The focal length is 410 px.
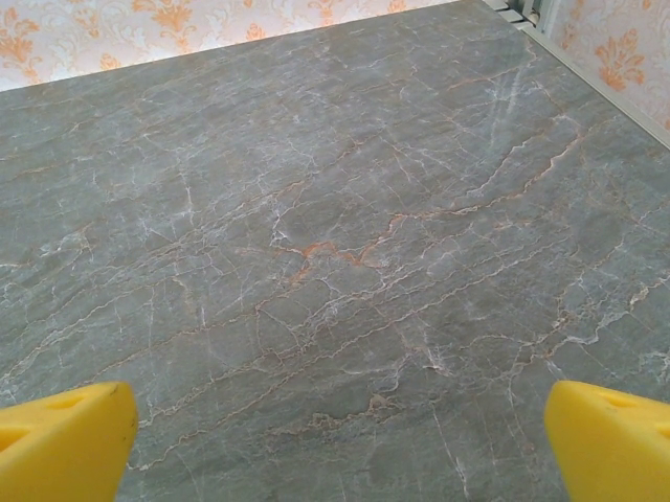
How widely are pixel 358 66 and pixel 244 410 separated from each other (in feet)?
0.888

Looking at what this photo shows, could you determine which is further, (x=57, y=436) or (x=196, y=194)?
(x=196, y=194)

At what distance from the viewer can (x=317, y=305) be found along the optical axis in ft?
0.617

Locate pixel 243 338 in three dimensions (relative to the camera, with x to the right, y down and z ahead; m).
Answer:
(-0.042, 0.040, 0.181)

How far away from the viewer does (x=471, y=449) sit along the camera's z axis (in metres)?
0.144

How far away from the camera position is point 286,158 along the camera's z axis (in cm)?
25.9

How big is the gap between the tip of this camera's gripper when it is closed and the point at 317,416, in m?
0.070

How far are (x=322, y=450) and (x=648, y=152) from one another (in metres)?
0.238

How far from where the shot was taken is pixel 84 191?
258mm

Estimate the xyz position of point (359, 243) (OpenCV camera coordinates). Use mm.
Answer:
(10, -2, 209)

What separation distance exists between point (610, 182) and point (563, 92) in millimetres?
91

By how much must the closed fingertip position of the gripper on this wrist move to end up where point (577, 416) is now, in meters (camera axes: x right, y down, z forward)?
(0.048, -0.001, -0.011)

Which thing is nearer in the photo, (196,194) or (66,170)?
(196,194)

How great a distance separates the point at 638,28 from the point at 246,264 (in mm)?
356

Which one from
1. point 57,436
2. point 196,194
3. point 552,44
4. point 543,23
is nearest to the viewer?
point 57,436

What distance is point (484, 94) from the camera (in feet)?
0.929

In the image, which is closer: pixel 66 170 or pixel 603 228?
pixel 603 228

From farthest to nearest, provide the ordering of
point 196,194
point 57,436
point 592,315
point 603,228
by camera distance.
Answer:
point 196,194 → point 603,228 → point 592,315 → point 57,436

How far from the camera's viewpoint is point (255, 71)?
13.22 inches

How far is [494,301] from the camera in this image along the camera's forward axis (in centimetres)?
18.1

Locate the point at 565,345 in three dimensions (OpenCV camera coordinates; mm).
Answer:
(92, 40, 165)

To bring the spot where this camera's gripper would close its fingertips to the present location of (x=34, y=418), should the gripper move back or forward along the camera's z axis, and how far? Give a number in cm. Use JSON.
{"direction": "back", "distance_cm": 2.0}

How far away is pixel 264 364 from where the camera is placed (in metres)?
0.173

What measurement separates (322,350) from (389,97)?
197 mm

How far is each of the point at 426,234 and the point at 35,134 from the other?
30.4cm

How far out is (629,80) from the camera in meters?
0.338

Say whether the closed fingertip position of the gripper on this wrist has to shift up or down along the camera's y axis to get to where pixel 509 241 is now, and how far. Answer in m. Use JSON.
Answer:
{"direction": "up", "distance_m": 0.038}
